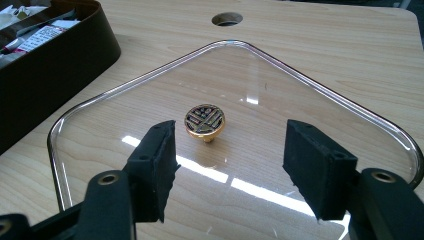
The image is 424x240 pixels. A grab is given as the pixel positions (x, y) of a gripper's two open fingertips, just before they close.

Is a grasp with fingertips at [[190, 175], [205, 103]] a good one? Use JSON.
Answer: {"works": true}

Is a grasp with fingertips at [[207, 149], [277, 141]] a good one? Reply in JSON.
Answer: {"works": false, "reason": "finger_hits_object"}

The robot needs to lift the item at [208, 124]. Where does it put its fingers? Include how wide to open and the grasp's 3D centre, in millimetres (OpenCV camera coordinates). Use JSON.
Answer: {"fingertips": [[177, 141], [237, 129]], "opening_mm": 54, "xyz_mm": [-4, 13, 190]}

